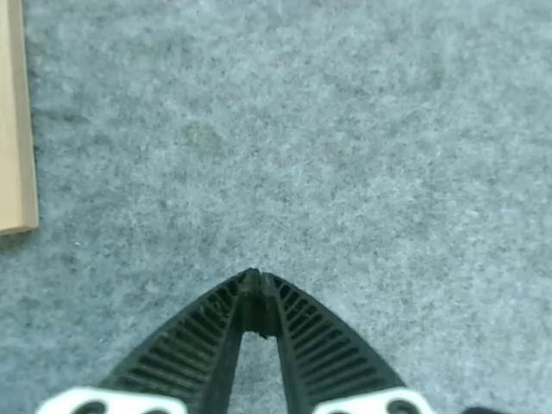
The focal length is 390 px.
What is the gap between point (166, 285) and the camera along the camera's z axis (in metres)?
0.13

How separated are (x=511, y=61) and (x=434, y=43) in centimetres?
2.9

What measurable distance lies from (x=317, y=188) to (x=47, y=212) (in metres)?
0.10

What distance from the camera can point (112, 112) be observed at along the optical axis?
143 mm

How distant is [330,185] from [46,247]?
0.336ft

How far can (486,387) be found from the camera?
12.9 cm

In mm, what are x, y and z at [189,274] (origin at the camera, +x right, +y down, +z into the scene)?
(-34, 23, 134)

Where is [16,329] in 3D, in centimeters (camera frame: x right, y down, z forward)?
(-9.2, 4.2, 13.2)

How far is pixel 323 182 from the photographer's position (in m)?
0.14

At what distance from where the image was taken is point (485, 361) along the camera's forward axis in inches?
5.12

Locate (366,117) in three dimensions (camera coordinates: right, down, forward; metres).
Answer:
(0.030, -0.033, 0.143)

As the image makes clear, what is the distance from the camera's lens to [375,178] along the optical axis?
140 millimetres

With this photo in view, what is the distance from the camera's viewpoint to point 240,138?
142mm

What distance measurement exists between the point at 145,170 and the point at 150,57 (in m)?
0.04

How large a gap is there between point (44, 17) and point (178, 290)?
0.387ft

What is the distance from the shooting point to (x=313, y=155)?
14.1 centimetres

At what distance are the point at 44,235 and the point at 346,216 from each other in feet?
0.35

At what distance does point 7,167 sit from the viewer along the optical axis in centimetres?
13.2
